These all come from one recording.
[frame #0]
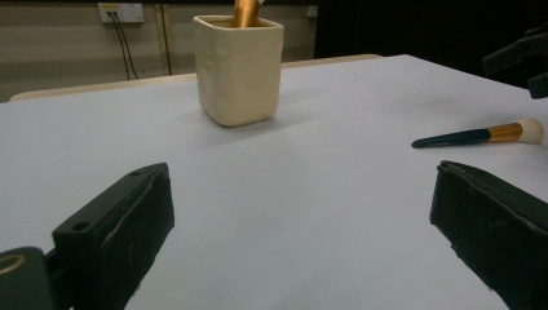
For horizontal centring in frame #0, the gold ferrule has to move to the left.
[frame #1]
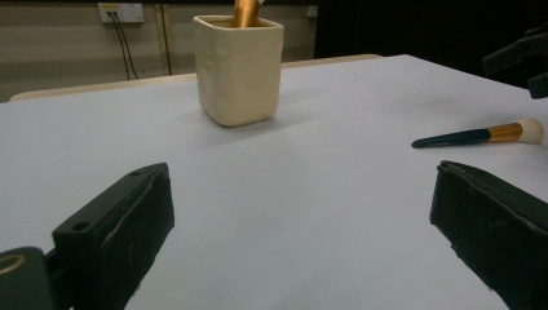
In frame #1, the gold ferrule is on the right.
